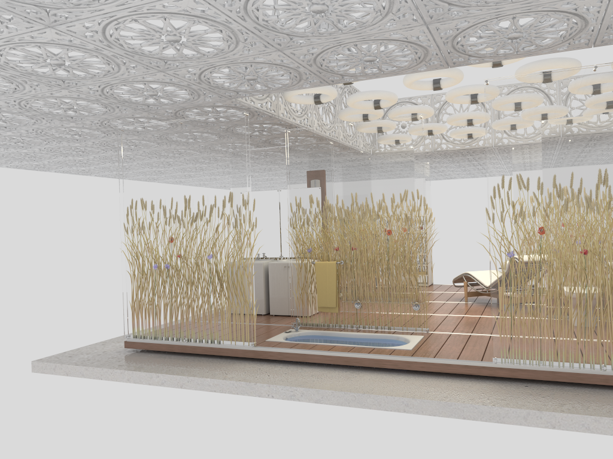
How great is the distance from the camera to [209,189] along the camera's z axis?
6.03 metres

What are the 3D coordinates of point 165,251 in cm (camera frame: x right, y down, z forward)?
(-167, 26, 628)

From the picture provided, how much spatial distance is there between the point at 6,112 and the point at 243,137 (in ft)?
9.63

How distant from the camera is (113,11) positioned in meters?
3.56

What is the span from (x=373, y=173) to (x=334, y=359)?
2.36m

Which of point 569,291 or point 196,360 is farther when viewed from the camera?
point 196,360

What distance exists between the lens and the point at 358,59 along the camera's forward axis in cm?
474

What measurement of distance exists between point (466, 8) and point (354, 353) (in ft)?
11.1

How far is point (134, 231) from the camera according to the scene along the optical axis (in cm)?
646

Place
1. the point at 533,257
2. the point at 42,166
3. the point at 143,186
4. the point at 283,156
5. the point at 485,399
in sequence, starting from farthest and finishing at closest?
the point at 42,166 → the point at 283,156 → the point at 143,186 → the point at 533,257 → the point at 485,399

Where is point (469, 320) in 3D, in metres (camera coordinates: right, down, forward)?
(2.17, 1.21, 7.07)

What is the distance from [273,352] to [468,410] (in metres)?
2.23

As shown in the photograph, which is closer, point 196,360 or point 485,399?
point 485,399

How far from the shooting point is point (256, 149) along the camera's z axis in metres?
8.61

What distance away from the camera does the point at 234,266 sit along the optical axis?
592cm

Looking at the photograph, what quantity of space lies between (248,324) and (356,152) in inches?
98.6

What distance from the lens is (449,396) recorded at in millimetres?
4493

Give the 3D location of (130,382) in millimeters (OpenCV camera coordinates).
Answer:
(-1880, 1631, 5661)

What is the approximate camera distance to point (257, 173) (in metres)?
8.60

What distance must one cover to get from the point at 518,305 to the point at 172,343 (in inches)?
152

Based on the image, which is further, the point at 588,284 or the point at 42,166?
the point at 42,166

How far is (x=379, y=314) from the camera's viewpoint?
6.55m

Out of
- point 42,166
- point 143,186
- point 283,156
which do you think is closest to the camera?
point 143,186
